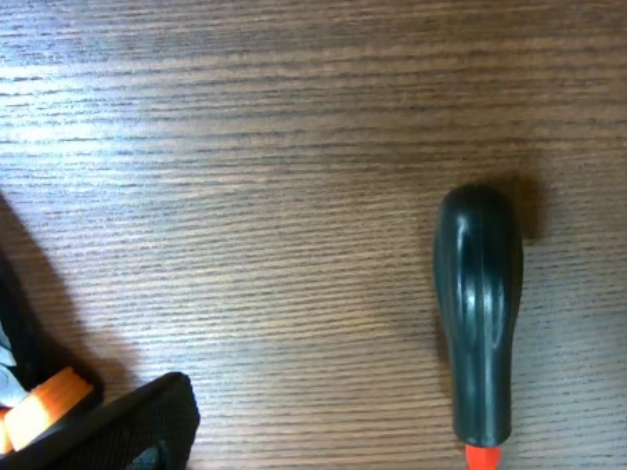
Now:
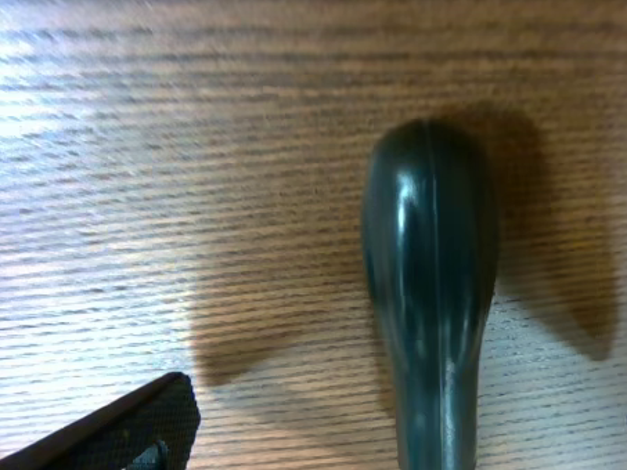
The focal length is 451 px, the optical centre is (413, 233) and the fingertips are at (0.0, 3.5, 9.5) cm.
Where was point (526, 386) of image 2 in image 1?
[550, 376]
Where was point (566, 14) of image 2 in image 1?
[565, 115]
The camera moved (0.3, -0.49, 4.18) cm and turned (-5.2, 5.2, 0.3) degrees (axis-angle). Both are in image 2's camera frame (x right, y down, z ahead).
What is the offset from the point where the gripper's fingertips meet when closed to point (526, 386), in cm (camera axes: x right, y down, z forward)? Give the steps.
Same point in image 1: (550, 376)
Lens distortion: small
Without the rotation = (550, 376) rotated by (5.2, -5.2, -0.3) degrees = (504, 329)
Disparity in y = 329 - 386 = -57 px
Pixels from centre = 329 - 233 = 96 px
Depth = (focal length * move down - pixels from centre * move ahead) / disparity = (451 * (-0.49) - 96 * 4.18) / (-57) = (-220.99 - 401.28) / (-57) = -622.27 / (-57) = 10.9 cm
Right of the camera = (x - centre x) * depth / focal length = (526 - 413) * 10.9 / 451 = 2.7 cm
Down from the camera = (y - centre y) * depth / focal length = (386 - 233) * 10.9 / 451 = 3.7 cm
From the fingertips = (right, down, depth) - fingertips = (2.7, 3.7, 10.9) - (0.0, 3.5, 9.5) = (2.7, 0.2, 1.4) cm
Between the fingers? maybe
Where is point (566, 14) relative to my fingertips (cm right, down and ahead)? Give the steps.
Same point in image 1: (565, 115)
Lens distortion: small
Without the rotation = (565, 115) rotated by (5.2, -5.2, -0.3) degrees = (523, 73)
Disparity in y = 73 - 14 = 59 px
Pixels from centre = 73 - 233 = -160 px
Depth = (focal length * move down - pixels from centre * move ahead) / disparity = (451 * (-0.49) - (-160) * 4.18) / 59 = (-220.99 - (-668.8)) / 59 = 447.81 / 59 = 7.6 cm
Right of the camera = (x - centre x) * depth / focal length = (566 - 413) * 7.6 / 451 = 2.6 cm
Down from the camera = (y - centre y) * depth / focal length = (14 - 233) * 7.6 / 451 = -3.7 cm
From the fingertips = (right, down, depth) - fingertips = (2.6, -3.7, 7.6) - (0.0, 3.5, 9.5) = (2.6, -7.2, -1.9) cm
Between the fingers? no
